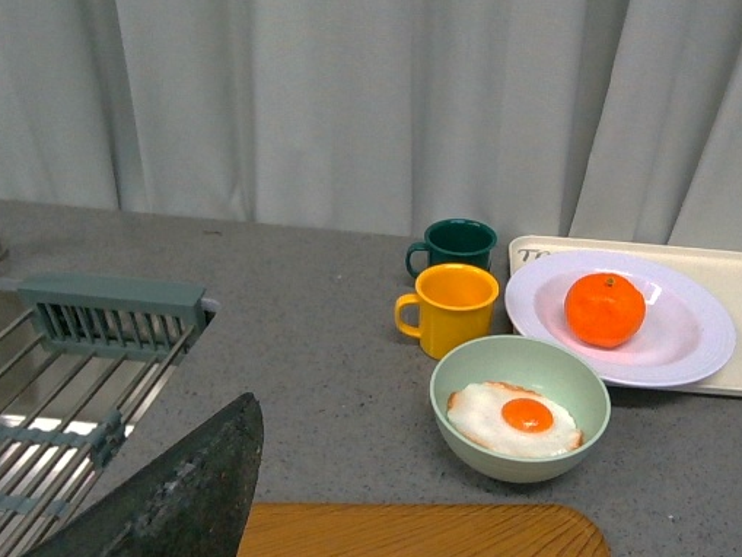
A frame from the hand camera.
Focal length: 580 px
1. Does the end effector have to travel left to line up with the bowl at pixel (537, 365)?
nope
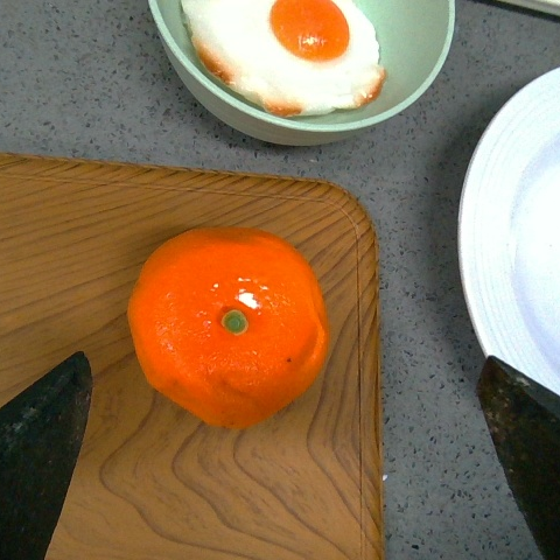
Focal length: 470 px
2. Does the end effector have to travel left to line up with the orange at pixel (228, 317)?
yep
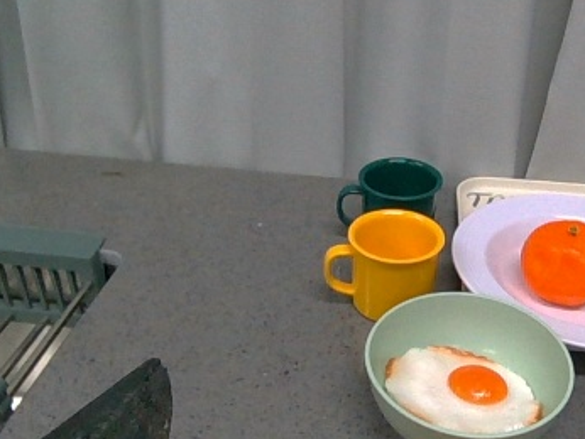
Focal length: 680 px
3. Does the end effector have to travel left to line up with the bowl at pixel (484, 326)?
nope
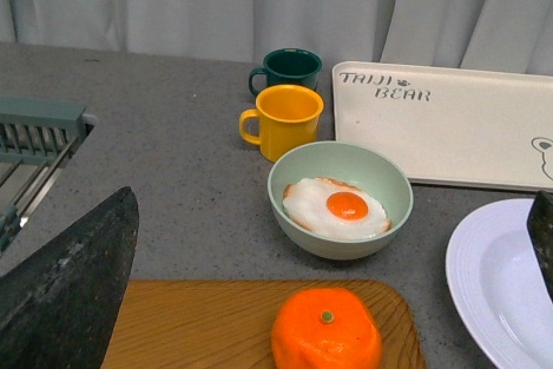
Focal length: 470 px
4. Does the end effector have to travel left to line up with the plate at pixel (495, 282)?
nope
